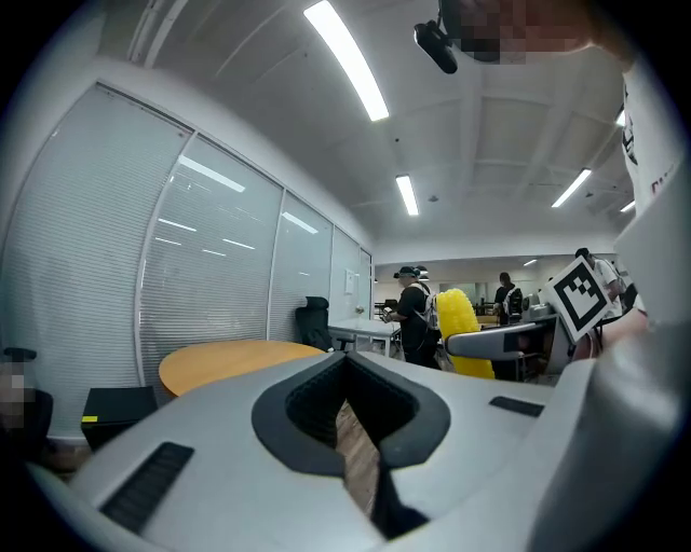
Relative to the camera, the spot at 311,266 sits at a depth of 210.3 cm.
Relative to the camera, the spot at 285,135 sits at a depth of 164.2 cm.
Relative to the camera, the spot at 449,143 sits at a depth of 199.9 cm.
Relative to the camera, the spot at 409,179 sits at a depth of 203.7 cm.
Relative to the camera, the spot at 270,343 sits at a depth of 121.2 cm.
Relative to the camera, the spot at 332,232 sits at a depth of 257.4 cm.
